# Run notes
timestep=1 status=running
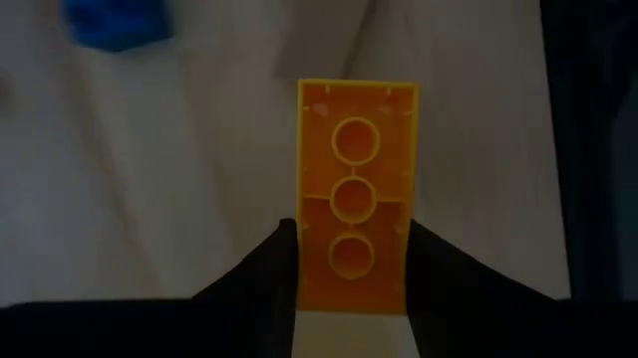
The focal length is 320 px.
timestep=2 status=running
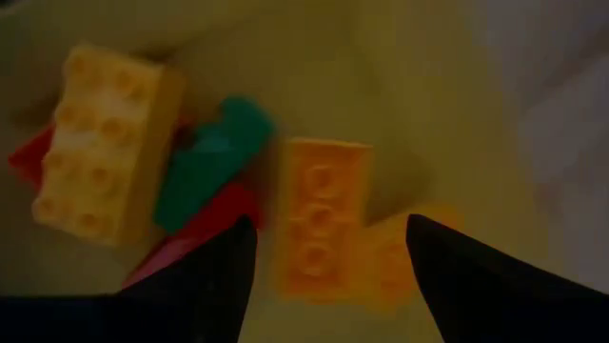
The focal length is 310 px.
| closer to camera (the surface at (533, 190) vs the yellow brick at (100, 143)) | The yellow brick at (100, 143) |
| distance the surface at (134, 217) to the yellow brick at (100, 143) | 3 centimeters |
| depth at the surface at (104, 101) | 10 centimeters |
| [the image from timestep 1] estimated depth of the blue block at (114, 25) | 12 centimeters |
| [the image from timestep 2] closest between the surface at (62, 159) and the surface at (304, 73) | The surface at (62, 159) |
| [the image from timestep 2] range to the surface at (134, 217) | 11 centimeters |
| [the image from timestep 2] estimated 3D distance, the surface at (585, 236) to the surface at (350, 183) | 19 centimeters |
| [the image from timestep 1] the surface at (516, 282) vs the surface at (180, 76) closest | The surface at (516, 282) |
